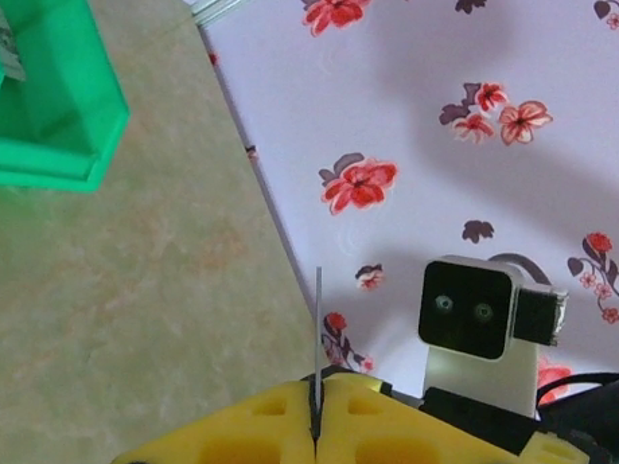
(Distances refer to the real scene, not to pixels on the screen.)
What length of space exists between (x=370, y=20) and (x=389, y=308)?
42.7 centimetres

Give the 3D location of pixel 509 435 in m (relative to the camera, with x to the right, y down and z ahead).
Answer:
(0.082, 0.083, 0.217)

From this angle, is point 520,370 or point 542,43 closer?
point 520,370

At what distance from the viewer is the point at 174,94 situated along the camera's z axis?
0.654 metres

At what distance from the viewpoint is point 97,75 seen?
0.386 metres

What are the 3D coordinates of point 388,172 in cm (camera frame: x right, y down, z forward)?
(11.5, -8.7, 77.0)

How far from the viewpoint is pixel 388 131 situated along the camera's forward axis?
770 millimetres

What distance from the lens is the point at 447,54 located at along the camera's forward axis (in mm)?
743

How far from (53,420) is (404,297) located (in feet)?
1.730

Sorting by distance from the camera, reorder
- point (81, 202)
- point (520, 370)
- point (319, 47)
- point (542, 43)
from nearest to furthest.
1. point (520, 370)
2. point (81, 202)
3. point (542, 43)
4. point (319, 47)

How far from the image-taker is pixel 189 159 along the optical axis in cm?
62.1

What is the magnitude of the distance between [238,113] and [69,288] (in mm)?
528

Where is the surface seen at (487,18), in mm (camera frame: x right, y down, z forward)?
(250, -300, 725)

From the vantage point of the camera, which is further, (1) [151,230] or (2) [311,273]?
(2) [311,273]

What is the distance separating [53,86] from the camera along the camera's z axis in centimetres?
39.5

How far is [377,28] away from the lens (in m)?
0.775

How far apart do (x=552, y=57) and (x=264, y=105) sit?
1.384ft

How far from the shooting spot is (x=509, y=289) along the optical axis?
225mm

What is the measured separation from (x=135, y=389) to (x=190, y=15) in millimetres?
635

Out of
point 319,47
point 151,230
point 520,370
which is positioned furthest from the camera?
point 319,47

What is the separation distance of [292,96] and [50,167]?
20.37 inches

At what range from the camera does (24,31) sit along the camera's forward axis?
40.3 cm

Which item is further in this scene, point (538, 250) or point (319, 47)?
point (319, 47)
